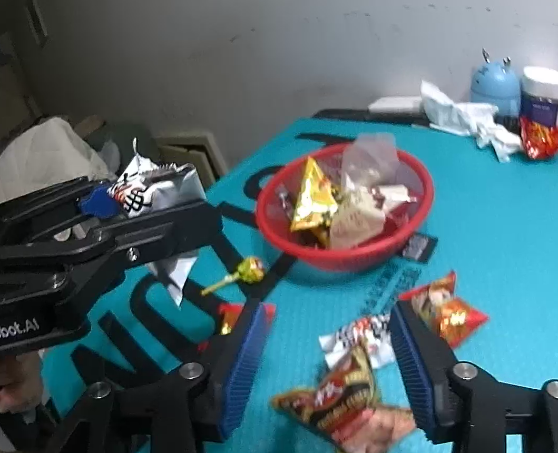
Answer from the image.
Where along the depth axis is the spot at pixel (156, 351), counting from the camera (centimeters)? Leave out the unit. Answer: 30.9
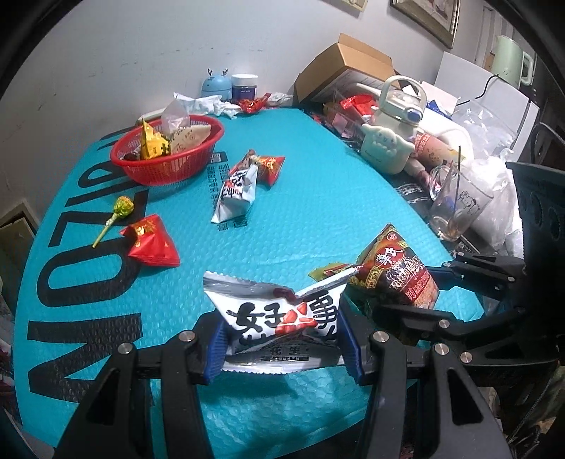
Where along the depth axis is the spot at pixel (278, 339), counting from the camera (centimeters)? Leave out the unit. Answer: 8.6
